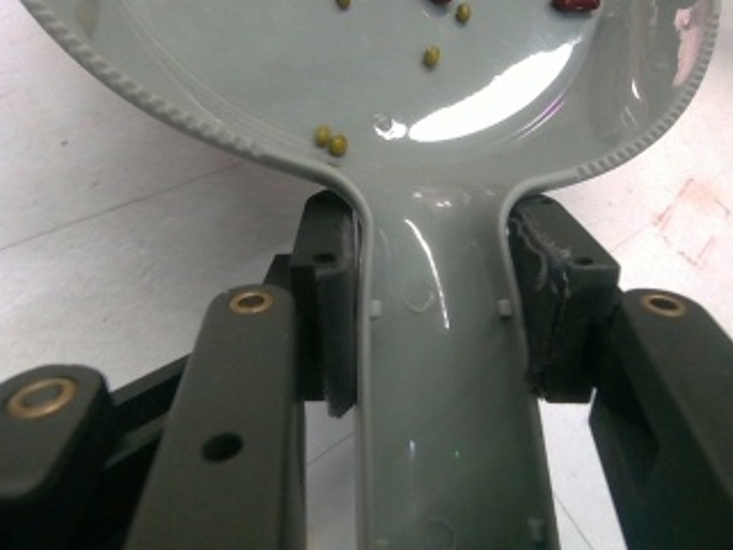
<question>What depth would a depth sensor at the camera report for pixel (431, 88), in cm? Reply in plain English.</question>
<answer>Roughly 12.4 centimeters from the viewpoint.</answer>
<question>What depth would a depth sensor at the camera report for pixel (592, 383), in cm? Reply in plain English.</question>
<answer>Roughly 8.0 centimeters from the viewpoint.</answer>
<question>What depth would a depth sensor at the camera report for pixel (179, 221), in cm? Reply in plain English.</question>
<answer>Roughly 15.3 centimeters from the viewpoint.</answer>
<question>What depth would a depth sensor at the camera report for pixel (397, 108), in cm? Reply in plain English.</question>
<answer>Roughly 12.2 centimeters from the viewpoint.</answer>
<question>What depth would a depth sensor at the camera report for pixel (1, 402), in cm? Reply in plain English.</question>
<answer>Roughly 5.7 centimeters from the viewpoint.</answer>
